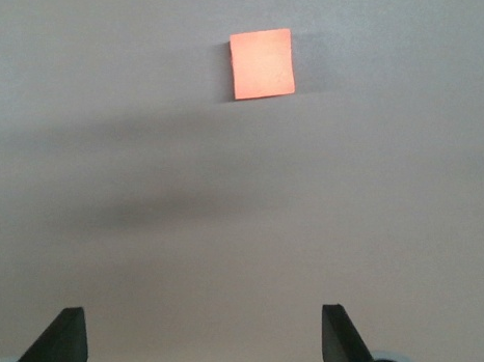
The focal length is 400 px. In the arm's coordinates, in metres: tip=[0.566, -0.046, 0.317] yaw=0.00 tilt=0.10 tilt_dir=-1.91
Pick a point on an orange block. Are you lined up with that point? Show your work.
Orange block: at (261, 63)
Where the gripper would land: (228, 160)
Gap right in the picture ≈ 0.036 m
Gap up in the picture ≈ 0.108 m
Picture right, in the arm's axes = (cos(yaw), sin(yaw)) = (cos(0.00), sin(0.00)) = (1.000, 0.000)
Picture up, in the arm's axes = (-sin(yaw), cos(yaw)) = (0.000, 1.000)
Move = gap right × picture right + gap up × picture up = 0.036 × (1.000, 0.000) + 0.108 × (0.000, 1.000) = (0.036, 0.108) m
New position = tip + move = (0.566, -0.046) + (0.036, 0.108) = (0.602, 0.062) m
Distance to move = √(0.036² + 0.108²) = 0.114 m
Lined up (within 0.02 m)? 0.114 ≥ 0.02, so no
